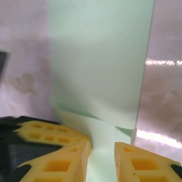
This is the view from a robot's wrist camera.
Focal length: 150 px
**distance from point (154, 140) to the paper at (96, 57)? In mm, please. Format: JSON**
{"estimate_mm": 75}

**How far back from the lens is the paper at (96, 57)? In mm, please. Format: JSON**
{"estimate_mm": 117}

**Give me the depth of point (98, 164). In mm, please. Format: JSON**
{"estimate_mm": 141}

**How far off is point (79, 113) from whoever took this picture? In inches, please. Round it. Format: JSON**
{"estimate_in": 6}

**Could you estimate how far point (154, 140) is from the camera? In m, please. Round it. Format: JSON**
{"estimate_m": 0.10}

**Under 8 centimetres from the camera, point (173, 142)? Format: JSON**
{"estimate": false}

